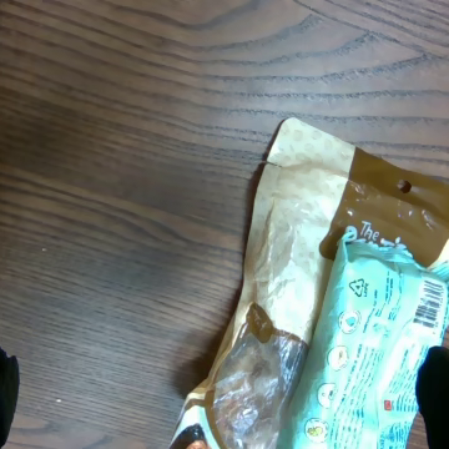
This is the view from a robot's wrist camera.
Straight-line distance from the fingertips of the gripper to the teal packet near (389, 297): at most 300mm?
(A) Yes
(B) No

(A) Yes

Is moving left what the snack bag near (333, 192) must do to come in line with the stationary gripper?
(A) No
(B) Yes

(B) Yes

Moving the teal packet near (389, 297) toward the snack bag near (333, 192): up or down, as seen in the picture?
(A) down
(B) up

(B) up

